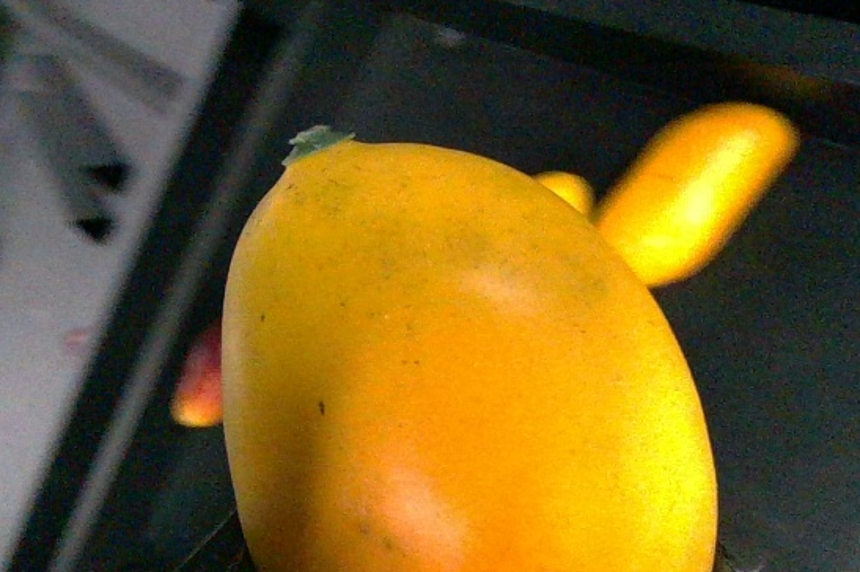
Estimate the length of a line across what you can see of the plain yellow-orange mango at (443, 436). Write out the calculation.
Actual size ≈ 6.0 cm
Endpoints: (227, 436), (706, 436)
Size in pixels = 706 - 227 = 479 px
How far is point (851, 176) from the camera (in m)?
0.345
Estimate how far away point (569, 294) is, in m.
0.072
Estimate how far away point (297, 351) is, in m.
0.071
